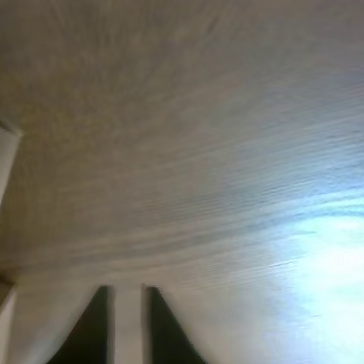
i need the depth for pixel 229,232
Roughly 218 mm.

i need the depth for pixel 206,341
Roughly 248 mm.

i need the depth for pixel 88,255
Roughly 216 mm.

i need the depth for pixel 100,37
Roughly 172 mm.

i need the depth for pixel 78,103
Roughly 183 mm.

